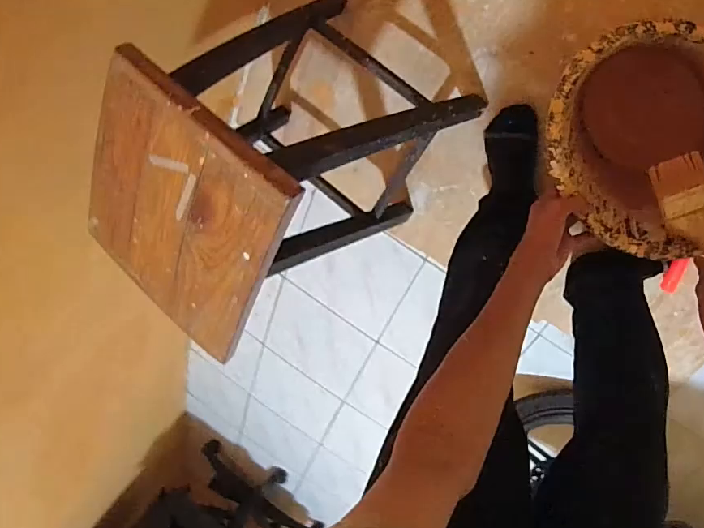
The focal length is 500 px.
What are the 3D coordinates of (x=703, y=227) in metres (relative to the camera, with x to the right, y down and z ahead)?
(0.377, -0.044, 0.447)

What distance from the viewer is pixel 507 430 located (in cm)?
55.0

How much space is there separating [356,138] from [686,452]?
3.075 feet

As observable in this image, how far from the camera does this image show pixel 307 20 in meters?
0.794

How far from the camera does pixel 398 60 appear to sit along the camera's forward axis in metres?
0.899

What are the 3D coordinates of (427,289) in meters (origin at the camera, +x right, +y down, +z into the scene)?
(0.170, 0.058, 1.117)

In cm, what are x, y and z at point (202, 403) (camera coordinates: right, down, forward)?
(-63.2, 54.3, 193.1)

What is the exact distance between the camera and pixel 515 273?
0.482m

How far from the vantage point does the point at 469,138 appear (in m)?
0.911

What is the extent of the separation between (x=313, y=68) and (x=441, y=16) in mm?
299

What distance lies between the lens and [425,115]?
2.332 feet

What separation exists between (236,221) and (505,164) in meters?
0.554

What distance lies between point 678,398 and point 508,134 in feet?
2.195

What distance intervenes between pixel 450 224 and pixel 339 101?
1.137 feet

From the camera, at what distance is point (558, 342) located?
99.2cm

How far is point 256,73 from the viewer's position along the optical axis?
1088mm

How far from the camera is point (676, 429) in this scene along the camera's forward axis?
0.875 metres
